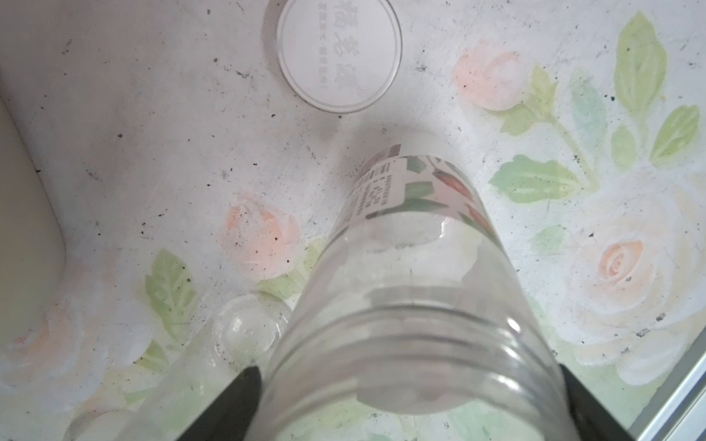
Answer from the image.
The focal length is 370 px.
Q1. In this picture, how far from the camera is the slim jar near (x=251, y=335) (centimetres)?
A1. 25.3cm

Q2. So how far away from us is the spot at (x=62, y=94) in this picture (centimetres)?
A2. 22.3cm

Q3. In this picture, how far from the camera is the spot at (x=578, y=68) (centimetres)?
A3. 19.1cm

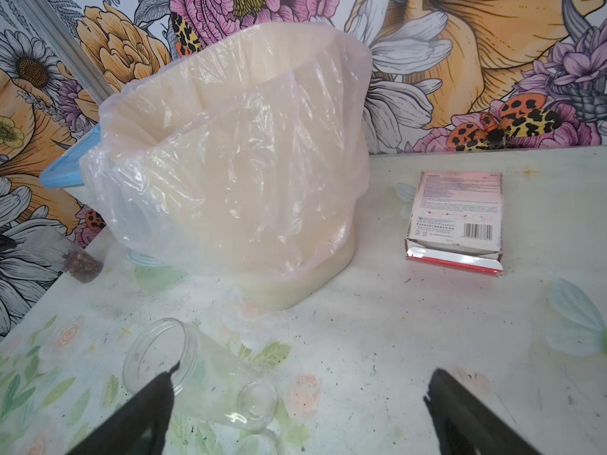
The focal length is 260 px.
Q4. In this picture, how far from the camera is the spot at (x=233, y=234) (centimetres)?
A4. 19.7cm

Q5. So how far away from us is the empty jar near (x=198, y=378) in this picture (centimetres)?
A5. 18.2cm

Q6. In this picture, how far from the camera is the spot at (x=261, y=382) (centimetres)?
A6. 31.1cm

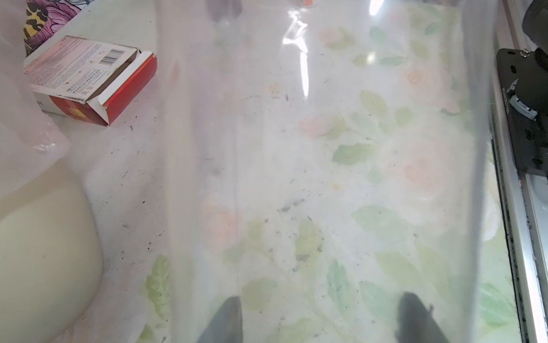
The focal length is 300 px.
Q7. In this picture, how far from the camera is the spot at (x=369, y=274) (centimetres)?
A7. 27.0cm

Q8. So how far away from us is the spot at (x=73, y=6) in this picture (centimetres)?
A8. 63.3cm

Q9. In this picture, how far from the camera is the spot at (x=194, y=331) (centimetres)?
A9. 27.5cm

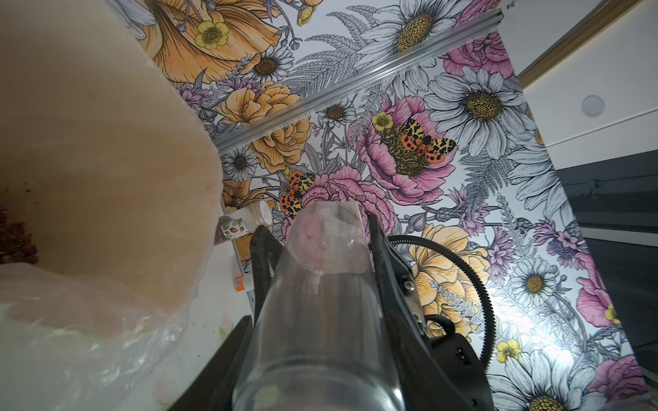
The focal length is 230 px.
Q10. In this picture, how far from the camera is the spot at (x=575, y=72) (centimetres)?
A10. 161.1cm

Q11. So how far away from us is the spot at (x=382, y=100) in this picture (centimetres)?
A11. 73.5cm

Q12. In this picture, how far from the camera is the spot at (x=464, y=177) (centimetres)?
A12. 68.2cm

